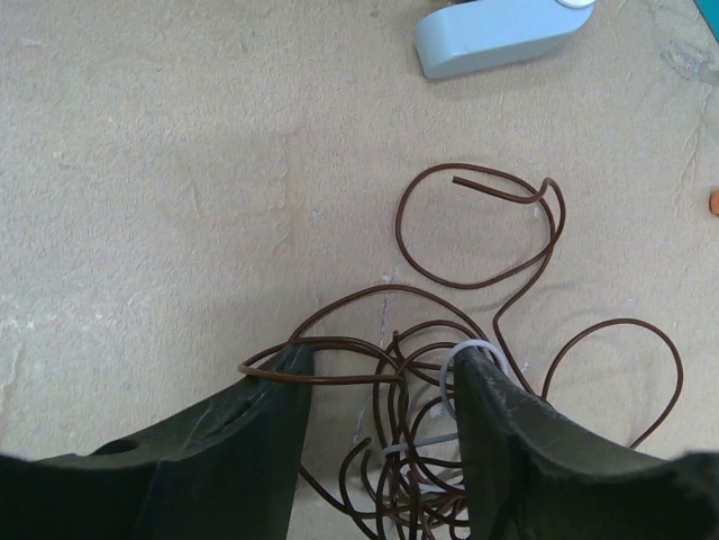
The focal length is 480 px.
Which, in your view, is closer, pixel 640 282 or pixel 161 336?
pixel 161 336

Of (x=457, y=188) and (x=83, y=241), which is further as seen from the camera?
(x=457, y=188)

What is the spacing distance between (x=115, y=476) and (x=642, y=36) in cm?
23.4

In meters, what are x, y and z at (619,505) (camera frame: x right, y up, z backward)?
(0.023, -0.021, -0.040)

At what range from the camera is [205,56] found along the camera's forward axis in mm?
153

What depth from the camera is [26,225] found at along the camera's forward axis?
141mm

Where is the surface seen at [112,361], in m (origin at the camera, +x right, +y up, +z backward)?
(-0.070, -0.026, -0.144)

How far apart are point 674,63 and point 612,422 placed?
6.09 inches

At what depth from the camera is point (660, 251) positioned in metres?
0.19

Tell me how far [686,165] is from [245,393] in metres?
0.20

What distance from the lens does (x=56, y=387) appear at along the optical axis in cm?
14.1

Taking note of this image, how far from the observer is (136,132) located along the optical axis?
0.15 m

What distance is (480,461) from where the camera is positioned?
0.09m

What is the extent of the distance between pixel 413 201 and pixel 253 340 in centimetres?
7.0

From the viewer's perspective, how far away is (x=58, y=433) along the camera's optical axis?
141 mm

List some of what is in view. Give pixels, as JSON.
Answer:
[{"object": "white-grey cable", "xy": [481, 342]}]

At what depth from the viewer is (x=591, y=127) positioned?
184 mm

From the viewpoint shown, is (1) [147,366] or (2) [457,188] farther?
(2) [457,188]
